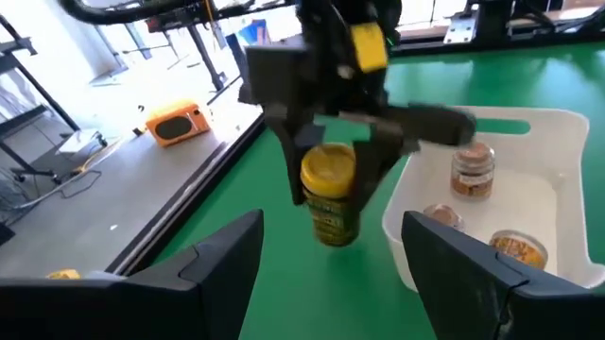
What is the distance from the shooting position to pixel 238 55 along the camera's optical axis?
123.31 inches

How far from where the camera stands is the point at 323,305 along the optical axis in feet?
0.963

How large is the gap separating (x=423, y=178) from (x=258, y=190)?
229mm

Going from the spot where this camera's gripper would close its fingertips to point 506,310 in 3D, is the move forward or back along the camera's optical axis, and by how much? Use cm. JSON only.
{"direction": "back", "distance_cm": 5.1}

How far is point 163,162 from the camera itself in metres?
2.398

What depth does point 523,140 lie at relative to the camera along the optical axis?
1.051ft

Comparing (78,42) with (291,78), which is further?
(78,42)

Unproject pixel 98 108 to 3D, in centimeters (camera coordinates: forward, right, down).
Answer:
(369.0, -251.3, -79.1)

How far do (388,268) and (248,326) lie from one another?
5.89 inches

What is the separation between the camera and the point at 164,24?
96.38 inches

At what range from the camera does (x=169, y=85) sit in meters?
3.656

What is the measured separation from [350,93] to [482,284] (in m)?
0.148

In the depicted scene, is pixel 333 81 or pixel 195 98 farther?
pixel 195 98

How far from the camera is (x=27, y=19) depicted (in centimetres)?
341.2

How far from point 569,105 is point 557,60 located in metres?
0.137

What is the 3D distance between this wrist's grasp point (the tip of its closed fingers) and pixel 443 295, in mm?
42

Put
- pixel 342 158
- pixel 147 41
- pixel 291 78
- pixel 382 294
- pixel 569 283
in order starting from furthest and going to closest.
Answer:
1. pixel 147 41
2. pixel 382 294
3. pixel 342 158
4. pixel 291 78
5. pixel 569 283

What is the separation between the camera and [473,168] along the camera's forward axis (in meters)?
0.306

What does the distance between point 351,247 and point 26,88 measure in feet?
12.919

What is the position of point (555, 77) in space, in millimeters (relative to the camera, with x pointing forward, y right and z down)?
(465, 385, -147)

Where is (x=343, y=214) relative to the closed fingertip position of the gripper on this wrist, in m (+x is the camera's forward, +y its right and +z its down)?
(0.135, 0.021, 0.014)

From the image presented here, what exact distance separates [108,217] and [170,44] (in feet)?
8.458

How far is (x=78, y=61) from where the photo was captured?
3.895 meters

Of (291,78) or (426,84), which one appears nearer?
(291,78)

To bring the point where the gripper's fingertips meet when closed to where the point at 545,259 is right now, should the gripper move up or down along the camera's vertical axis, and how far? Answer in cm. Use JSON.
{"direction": "down", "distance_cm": 4.8}

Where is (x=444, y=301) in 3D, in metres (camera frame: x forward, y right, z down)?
(0.080, 0.037, 0.034)

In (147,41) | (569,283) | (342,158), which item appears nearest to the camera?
(569,283)
